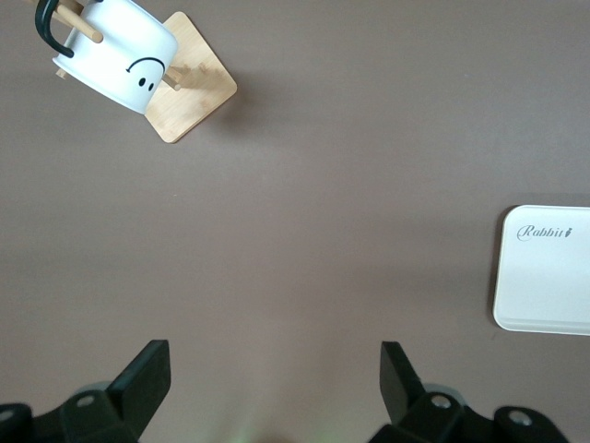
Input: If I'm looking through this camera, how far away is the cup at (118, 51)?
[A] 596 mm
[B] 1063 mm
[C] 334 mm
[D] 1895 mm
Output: C
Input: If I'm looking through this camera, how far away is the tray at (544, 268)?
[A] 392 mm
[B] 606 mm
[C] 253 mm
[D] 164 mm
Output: B
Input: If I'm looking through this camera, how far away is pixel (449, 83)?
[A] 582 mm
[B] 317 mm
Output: A
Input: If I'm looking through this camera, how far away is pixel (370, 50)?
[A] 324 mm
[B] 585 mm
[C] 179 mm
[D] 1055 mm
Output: B
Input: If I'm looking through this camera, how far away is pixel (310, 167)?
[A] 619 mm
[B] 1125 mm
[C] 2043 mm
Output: A
